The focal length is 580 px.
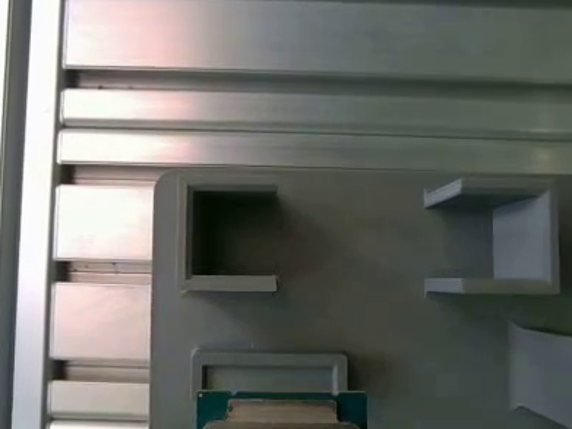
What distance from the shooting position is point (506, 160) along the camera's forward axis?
24.6 centimetres

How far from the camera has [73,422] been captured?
0.739 feet

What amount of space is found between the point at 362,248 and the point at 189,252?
0.074 metres

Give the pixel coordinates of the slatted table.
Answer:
[366,28]

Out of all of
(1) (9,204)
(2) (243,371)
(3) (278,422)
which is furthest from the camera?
(1) (9,204)

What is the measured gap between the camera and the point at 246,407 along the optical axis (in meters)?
0.153

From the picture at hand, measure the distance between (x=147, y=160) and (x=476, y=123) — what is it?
137mm

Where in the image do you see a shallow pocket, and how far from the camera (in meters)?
(271, 372), 0.214 meters

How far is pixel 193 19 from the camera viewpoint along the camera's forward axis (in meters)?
0.243

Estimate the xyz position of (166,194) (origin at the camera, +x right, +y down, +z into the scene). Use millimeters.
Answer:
(-48, -8, 230)

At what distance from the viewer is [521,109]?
25.0cm

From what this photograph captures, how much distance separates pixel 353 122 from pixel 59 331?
0.485 ft

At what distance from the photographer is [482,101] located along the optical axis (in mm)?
249

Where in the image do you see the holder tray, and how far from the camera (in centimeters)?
(395,278), 23.2 centimeters

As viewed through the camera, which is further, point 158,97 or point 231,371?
point 158,97

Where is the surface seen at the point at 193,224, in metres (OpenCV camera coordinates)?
(-0.032, 0.004, 0.198)

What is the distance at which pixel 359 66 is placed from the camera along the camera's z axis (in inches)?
9.68

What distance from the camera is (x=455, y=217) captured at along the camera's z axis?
23.6 cm

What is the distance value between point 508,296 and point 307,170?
0.094 m

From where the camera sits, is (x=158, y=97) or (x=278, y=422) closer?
(x=278, y=422)
